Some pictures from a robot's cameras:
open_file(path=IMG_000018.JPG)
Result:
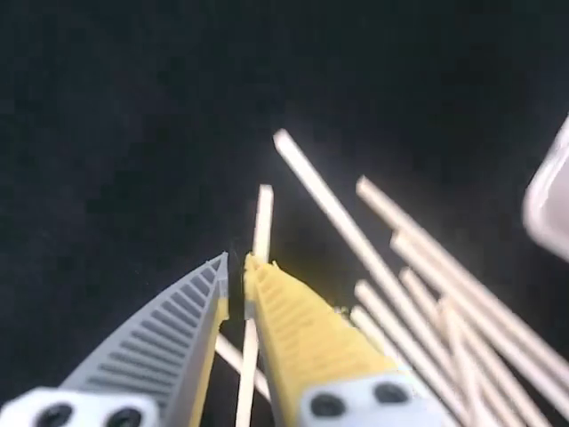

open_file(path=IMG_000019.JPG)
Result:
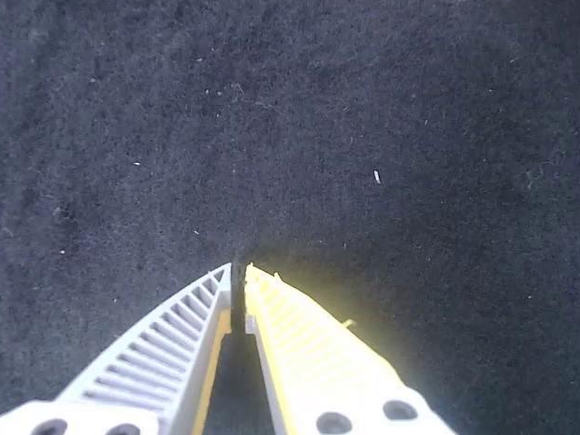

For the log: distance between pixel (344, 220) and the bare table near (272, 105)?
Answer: about 0.05 metres
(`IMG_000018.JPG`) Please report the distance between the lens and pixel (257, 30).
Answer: about 0.14 metres
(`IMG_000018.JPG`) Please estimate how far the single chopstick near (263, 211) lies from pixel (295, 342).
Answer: about 0.07 metres
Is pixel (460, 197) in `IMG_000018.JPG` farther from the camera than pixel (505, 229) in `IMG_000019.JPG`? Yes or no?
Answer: yes
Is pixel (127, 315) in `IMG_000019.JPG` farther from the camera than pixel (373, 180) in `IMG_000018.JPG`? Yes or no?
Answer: no
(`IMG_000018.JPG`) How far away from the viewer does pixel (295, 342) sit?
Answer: about 0.09 metres
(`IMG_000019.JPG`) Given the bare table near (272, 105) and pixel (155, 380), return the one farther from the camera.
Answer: the bare table near (272, 105)
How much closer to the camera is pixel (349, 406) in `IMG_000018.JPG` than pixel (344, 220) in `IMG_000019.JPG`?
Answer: 0.07 metres
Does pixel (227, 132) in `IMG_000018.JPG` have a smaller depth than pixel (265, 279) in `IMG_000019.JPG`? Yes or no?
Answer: no
